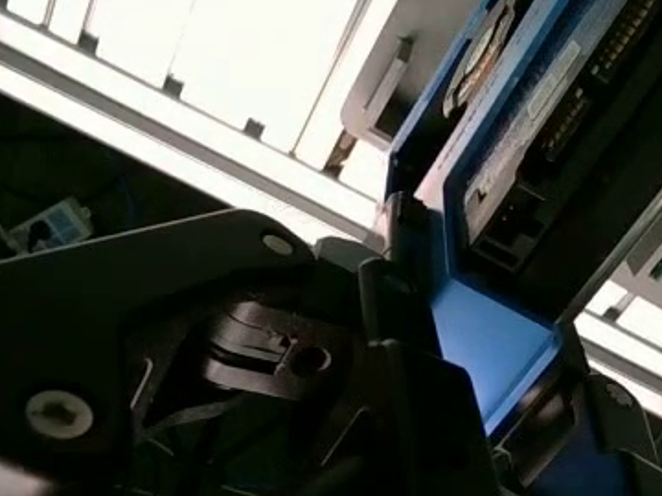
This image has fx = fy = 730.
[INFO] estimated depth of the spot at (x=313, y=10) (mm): 317
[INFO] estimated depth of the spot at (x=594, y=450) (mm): 106
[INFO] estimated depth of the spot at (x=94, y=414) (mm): 72
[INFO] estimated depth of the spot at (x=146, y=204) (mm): 1298
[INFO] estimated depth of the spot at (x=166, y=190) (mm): 1285
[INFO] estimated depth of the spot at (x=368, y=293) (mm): 113
